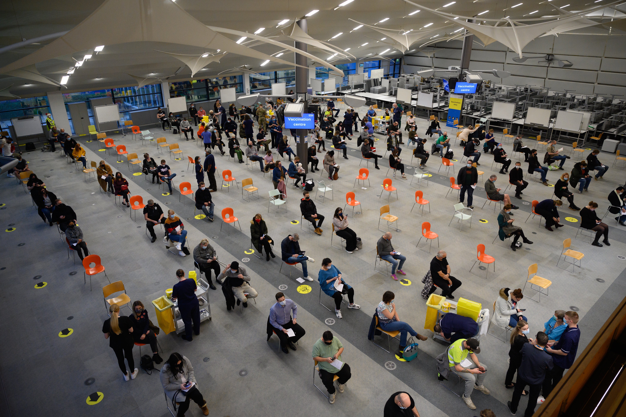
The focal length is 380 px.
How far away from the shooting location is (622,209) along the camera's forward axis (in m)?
11.4

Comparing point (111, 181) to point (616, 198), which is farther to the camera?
point (111, 181)

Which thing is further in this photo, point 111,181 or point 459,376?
point 111,181

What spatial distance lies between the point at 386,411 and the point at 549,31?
17.4 metres

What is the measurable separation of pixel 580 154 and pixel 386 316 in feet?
55.4

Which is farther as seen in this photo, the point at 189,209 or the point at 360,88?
the point at 360,88

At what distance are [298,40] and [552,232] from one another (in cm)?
960

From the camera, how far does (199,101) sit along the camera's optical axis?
93.1 feet

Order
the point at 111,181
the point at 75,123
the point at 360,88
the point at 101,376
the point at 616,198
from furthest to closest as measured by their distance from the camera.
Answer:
the point at 360,88
the point at 75,123
the point at 111,181
the point at 616,198
the point at 101,376

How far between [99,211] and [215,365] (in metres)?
8.52

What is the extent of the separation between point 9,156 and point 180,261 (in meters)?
7.58

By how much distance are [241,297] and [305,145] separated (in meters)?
8.91

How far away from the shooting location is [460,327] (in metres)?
6.31

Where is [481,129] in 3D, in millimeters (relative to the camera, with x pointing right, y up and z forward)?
(8343, 3924, 18703)

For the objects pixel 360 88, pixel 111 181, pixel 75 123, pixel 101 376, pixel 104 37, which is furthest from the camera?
pixel 360 88

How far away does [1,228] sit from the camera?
1161cm

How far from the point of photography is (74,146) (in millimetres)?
16781

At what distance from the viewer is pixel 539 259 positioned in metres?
9.84

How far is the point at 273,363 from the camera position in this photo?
21.8 feet

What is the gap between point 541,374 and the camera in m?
5.39

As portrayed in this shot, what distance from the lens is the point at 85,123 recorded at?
22344 millimetres

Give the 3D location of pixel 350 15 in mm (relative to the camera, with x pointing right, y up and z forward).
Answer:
(1475, 7568, 14812)

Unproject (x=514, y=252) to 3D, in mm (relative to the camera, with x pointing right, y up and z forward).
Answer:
(5428, -1191, 10164)
